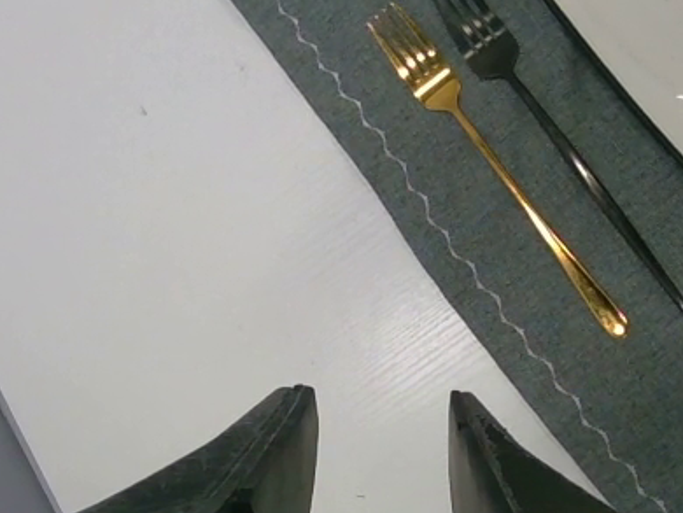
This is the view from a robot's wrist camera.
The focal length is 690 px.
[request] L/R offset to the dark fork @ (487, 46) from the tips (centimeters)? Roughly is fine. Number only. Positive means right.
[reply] +5
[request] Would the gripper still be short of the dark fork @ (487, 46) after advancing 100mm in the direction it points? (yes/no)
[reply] yes
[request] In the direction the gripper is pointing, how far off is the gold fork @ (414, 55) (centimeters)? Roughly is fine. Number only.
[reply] 27
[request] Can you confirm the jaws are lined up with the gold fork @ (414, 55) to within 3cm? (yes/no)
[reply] no
